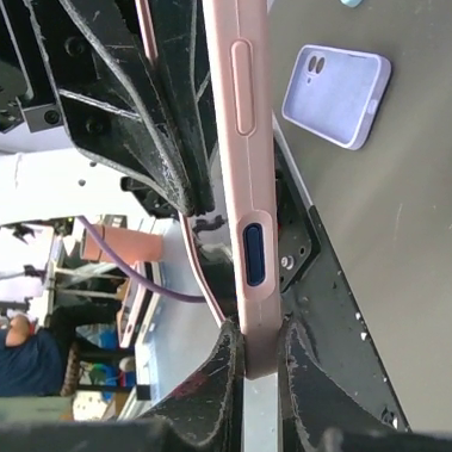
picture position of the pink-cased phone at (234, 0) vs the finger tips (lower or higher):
Higher
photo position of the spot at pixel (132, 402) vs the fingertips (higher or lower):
Lower
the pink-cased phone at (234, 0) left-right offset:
Left: 0.4 cm
